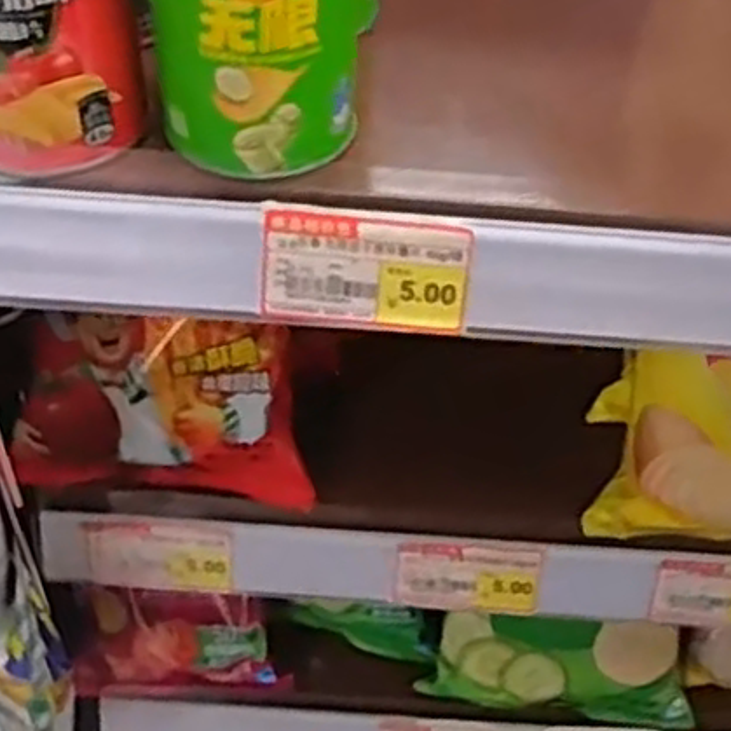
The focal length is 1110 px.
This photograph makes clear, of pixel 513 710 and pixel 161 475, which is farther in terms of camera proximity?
pixel 513 710

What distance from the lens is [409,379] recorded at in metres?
0.584

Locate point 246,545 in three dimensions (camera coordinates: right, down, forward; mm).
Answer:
(-56, 86, 526)

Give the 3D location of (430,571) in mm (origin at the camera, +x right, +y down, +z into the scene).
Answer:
(31, 99, 525)

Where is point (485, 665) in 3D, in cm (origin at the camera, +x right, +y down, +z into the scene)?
(7.1, 17.7, 64.4)

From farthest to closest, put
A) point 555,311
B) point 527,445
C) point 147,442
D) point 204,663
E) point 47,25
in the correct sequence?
point 204,663
point 527,445
point 147,442
point 555,311
point 47,25

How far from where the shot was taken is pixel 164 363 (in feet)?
1.621

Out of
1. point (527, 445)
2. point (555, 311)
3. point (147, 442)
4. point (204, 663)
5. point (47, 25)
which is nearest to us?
point (47, 25)

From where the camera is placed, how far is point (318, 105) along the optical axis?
0.364m

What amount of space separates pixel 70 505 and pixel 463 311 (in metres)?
0.235

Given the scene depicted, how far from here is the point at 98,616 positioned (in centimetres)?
64.0

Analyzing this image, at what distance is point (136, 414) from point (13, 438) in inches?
2.44

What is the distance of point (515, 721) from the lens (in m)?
0.661

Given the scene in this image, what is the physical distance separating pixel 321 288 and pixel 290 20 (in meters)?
0.088

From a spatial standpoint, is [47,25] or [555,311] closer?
[47,25]

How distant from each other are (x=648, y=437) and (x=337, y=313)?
18.8cm

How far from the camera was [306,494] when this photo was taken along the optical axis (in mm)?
520

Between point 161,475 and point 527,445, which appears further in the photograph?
point 527,445

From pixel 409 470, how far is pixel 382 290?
0.228 metres

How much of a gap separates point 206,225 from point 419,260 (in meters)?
0.072

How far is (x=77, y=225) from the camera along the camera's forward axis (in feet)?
1.225

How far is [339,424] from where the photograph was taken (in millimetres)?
584

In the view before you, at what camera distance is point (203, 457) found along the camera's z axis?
50.8 centimetres
